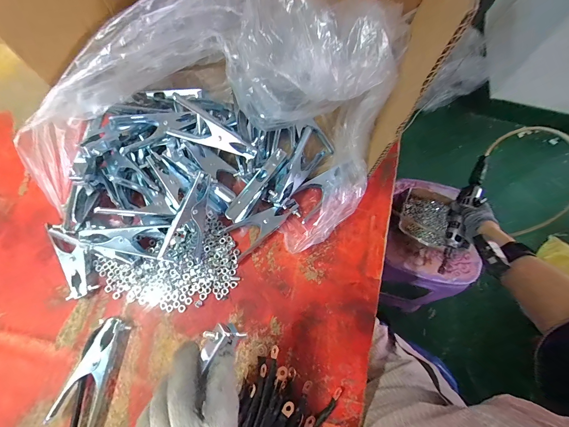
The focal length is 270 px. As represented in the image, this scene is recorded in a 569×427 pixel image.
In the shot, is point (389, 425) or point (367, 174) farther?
point (367, 174)

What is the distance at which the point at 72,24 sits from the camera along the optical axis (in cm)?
39.7

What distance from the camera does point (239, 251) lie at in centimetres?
43.9

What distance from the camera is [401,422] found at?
0.34 m

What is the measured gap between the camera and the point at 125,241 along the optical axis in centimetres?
39.8

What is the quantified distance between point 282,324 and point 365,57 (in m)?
0.37

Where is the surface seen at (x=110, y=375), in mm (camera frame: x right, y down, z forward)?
(-243, 227, 381)

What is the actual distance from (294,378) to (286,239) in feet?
0.63

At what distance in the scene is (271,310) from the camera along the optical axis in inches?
16.20

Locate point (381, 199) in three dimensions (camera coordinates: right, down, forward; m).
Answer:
(0.167, -0.025, 0.470)

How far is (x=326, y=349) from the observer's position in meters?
0.40

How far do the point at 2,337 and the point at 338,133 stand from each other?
1.957ft

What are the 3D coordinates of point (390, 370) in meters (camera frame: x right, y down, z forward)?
(0.185, 0.274, 0.474)

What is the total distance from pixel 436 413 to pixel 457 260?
0.55 metres

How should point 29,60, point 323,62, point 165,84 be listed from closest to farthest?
point 323,62
point 29,60
point 165,84

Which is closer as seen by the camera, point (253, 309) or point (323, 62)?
point (323, 62)

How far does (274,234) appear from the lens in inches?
17.55

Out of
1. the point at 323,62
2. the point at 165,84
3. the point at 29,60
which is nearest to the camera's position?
the point at 323,62

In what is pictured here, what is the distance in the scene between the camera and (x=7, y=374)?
0.38m

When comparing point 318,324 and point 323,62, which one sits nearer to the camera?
point 323,62

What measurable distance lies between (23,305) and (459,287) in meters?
0.96

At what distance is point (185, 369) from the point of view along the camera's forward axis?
239 millimetres

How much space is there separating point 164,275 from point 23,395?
238 millimetres
